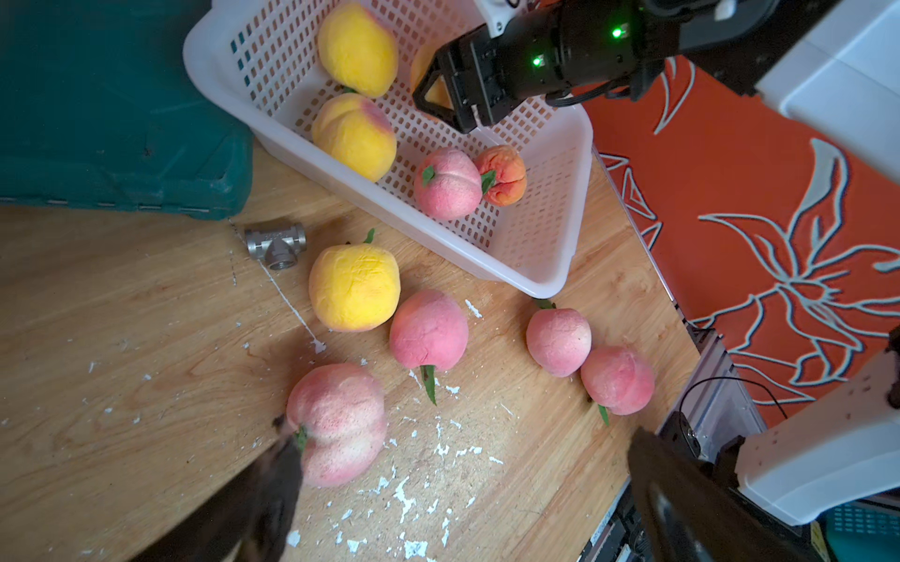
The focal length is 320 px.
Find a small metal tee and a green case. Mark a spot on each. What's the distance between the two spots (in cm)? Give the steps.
Small metal tee: pixel (276, 246), depth ≈ 26.9 cm
Green case: pixel (112, 107), depth ≈ 21.5 cm
Gap across the image ≈ 11.8 cm
Depth gap = 26.9 - 21.5 = 5.4 cm
Distance = √(gap across the image² + depth gap²) = √(11.8² + 5.4²) = 13.0 cm
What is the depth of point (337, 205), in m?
0.32
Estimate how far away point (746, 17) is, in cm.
17.2
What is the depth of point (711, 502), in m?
0.07
